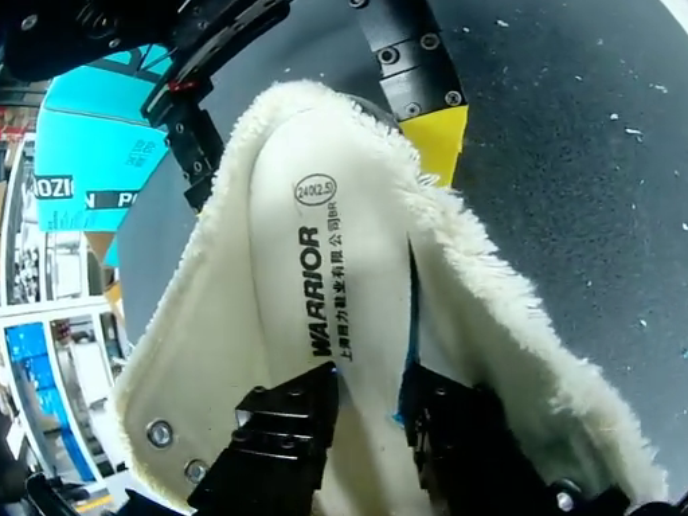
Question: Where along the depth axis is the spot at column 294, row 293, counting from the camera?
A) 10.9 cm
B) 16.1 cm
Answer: A) 10.9 cm

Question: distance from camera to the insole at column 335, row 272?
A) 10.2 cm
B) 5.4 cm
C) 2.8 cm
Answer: A) 10.2 cm

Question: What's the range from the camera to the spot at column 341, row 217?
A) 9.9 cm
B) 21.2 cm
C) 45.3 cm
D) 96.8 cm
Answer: A) 9.9 cm

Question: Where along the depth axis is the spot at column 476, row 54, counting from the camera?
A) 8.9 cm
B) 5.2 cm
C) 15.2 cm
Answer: A) 8.9 cm

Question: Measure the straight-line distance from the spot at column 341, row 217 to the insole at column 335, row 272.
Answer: 2.0 cm

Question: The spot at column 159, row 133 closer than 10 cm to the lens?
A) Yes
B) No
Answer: B) No

